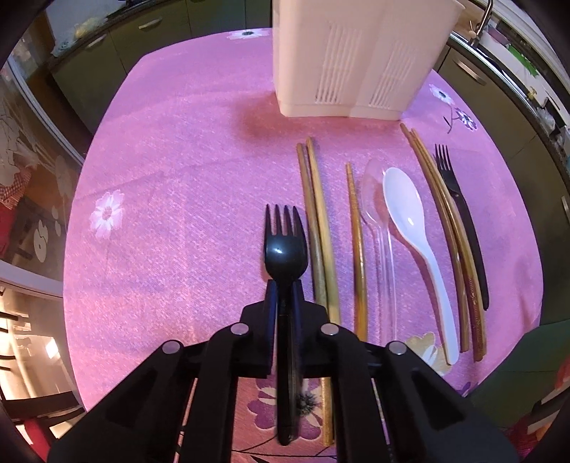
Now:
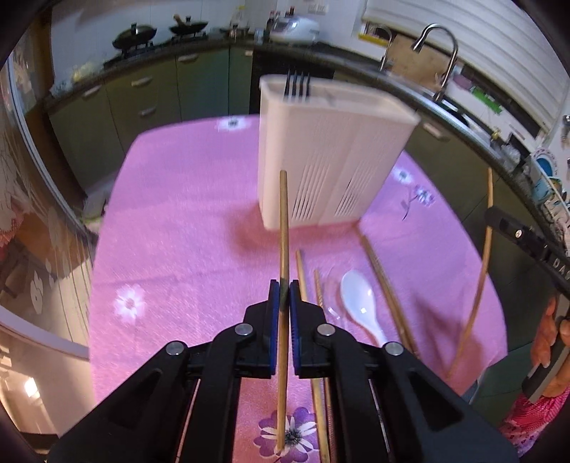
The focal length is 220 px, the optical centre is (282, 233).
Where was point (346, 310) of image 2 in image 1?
[388, 219]
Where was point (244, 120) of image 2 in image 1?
[261, 30]
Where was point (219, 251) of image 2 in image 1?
[220, 139]
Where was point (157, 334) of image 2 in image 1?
[132, 247]
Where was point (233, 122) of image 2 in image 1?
[248, 32]
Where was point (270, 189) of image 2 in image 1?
[287, 53]
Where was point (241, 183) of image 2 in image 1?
[254, 76]
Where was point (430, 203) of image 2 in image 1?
[473, 128]
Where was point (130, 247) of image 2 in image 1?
[117, 151]
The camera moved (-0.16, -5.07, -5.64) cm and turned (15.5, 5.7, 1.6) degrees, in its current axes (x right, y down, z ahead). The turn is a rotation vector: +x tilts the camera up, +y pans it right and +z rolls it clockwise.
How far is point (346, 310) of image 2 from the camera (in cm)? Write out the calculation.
Same point in image 1: (388, 219)
Lens distortion: too large to triangulate
Depth ≈ 21.3 cm
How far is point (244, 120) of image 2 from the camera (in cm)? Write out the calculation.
Same point in image 1: (261, 30)
Lens distortion: too large to triangulate
Depth ≈ 41.6 cm
